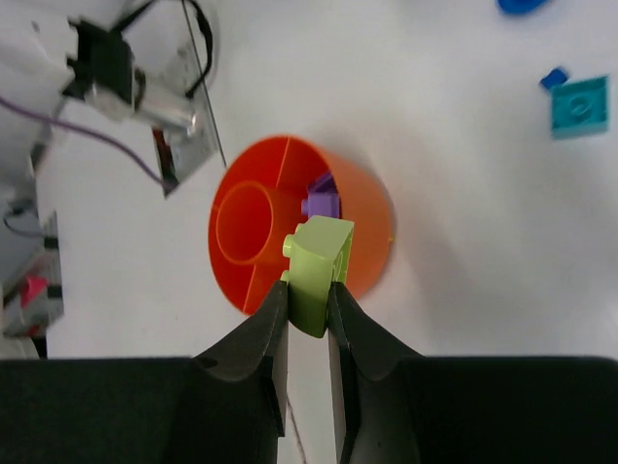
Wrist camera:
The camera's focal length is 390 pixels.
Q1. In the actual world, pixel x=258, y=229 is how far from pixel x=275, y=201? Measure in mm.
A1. Around 69 mm.

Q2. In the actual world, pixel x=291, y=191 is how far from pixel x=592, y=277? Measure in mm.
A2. Around 219 mm.

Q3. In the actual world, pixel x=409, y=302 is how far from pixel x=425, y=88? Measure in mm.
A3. Around 187 mm.

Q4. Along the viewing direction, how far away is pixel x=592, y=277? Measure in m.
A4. It's roughly 0.246 m from the lens.

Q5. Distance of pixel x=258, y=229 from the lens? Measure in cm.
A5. 33.7 cm, roughly.

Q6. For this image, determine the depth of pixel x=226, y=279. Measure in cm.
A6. Approximately 34.0 cm.

